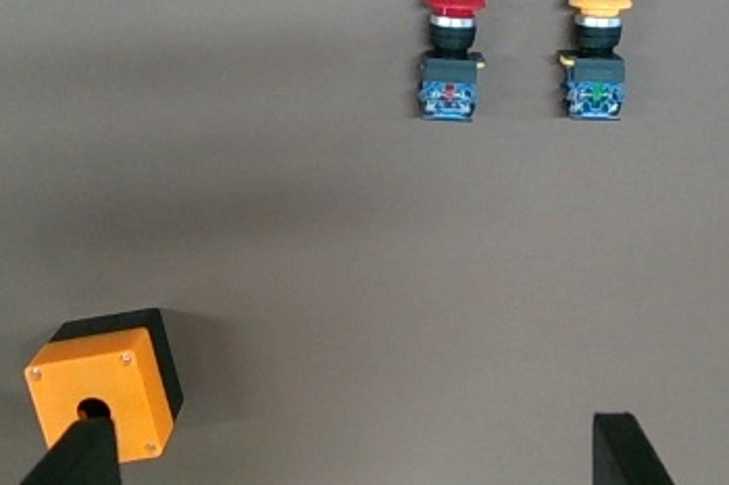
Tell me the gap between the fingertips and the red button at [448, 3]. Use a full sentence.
Right now, the red button at [448, 3] is 35.9 cm from the gripper tips.
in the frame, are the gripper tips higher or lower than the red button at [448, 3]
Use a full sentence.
In the frame, the gripper tips appear lower than the red button at [448, 3].
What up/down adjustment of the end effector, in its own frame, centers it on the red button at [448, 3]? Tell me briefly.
Go 10.2 cm up.
